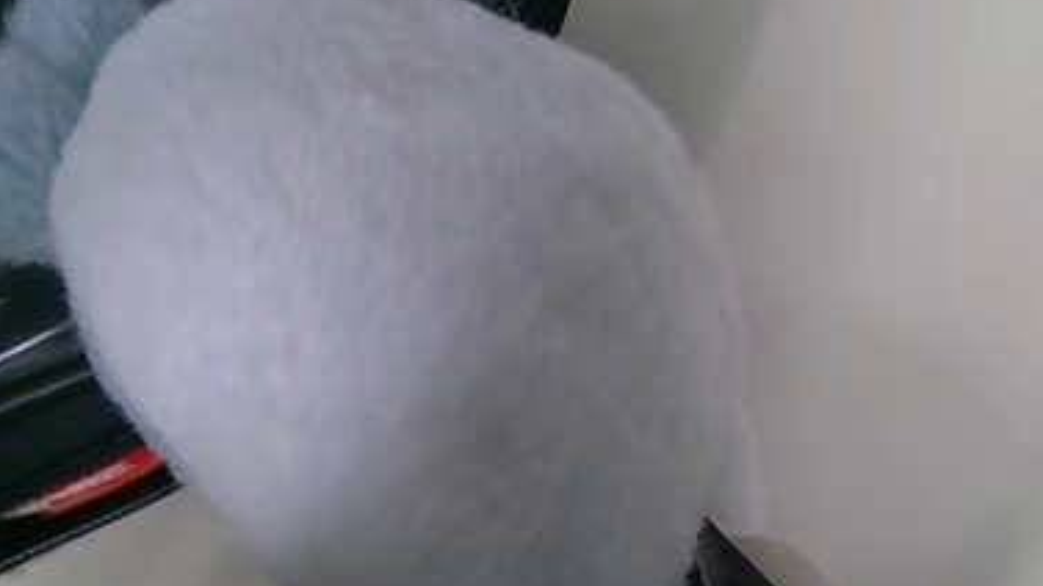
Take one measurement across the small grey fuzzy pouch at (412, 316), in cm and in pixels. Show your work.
True span: about 3.8 cm
Edge pixels: (221, 508), (638, 91)
Span in the image = sqrt((638 - 221)^2 + (508 - 91)^2) = 590 px
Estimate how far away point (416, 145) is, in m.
0.062
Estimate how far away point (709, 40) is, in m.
0.165
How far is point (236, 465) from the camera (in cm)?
6.2
